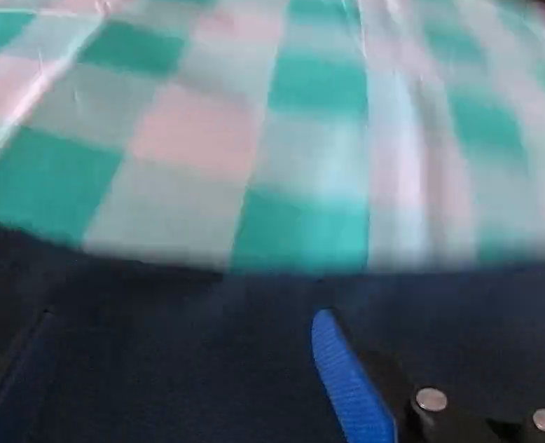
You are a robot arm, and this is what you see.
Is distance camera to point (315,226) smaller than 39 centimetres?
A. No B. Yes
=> B
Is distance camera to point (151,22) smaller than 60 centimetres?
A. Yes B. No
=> A
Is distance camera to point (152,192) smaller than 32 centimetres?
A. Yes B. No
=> A
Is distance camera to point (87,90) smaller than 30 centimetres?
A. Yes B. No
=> A
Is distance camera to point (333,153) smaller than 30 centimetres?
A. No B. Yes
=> B
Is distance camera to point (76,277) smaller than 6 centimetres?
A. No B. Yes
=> A
